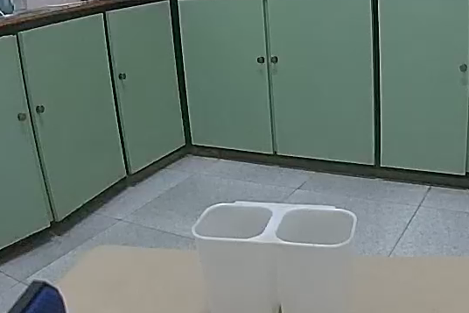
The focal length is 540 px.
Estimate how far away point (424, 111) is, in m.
1.972
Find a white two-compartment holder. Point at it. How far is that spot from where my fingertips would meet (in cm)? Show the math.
Where the fingertips would meet: at (293, 286), depth ≈ 12.9 cm
White two-compartment holder: at (264, 254), depth ≈ 48.7 cm
Ahead = object depth - fingertip depth = 48.7 - 12.9 = 35.8 cm
Right of the fingertips ≈ -2.4 cm
Down from the fingertips ≈ 7.0 cm
Total distance = sqrt(ahead^2 + right^2 + down^2) = sqrt(35.8^2 + (-2.4)^2 + 7.0^2) = 36.6 cm
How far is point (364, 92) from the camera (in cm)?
205.9
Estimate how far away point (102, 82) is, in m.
1.991
